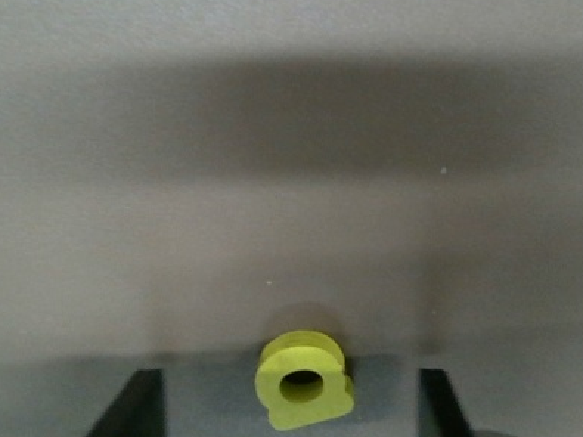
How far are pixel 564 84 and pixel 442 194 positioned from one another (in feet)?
0.130

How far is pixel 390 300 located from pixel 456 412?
34mm

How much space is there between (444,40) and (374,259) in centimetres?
5.8

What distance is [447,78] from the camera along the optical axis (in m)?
0.133

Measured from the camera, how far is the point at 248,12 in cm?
12.9

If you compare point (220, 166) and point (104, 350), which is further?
point (104, 350)

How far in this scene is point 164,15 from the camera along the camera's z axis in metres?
0.130

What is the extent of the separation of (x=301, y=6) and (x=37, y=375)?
0.124m

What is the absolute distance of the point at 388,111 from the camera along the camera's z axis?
0.448 feet

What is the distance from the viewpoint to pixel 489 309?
0.155 m

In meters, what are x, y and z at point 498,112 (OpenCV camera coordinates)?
(0.051, -0.026, 0.136)

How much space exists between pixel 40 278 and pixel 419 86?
110 millimetres

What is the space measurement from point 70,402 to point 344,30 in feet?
0.419

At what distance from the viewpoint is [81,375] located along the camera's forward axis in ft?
0.546

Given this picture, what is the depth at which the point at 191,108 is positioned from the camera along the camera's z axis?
138 millimetres

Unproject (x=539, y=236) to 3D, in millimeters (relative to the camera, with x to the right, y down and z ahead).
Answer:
(65, 5, 147)

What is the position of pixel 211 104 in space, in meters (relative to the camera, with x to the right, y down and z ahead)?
(-0.019, -0.028, 0.137)

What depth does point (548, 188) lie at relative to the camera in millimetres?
142

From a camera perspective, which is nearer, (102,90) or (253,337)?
(102,90)

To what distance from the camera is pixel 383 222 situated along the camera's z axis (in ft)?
0.482
